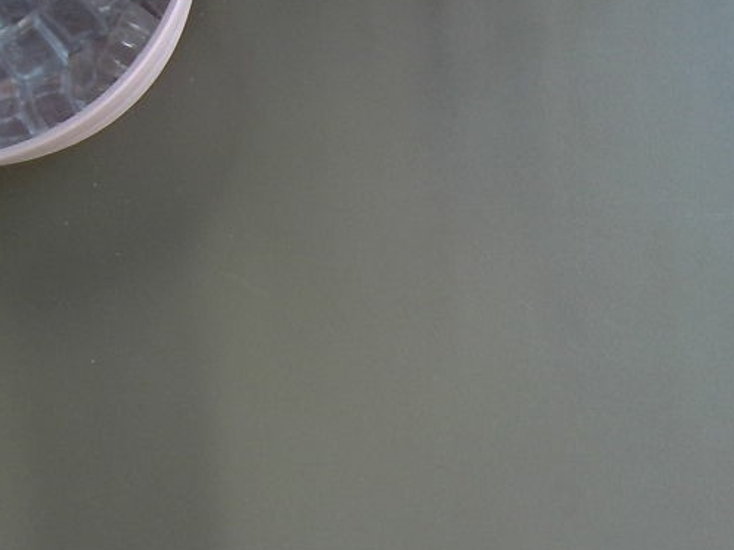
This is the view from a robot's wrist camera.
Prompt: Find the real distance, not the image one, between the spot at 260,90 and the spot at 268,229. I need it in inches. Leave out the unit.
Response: 2.7

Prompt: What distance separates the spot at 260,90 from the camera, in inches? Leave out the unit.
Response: 13.4

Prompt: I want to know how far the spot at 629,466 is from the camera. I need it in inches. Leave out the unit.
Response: 13.7

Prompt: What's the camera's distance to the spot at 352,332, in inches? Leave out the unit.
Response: 13.5

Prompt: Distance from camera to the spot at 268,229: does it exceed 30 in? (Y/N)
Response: N

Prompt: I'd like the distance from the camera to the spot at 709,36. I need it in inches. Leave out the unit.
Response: 13.8

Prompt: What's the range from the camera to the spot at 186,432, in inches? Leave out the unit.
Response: 13.3

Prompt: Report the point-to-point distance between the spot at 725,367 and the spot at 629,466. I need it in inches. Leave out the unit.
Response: 2.8

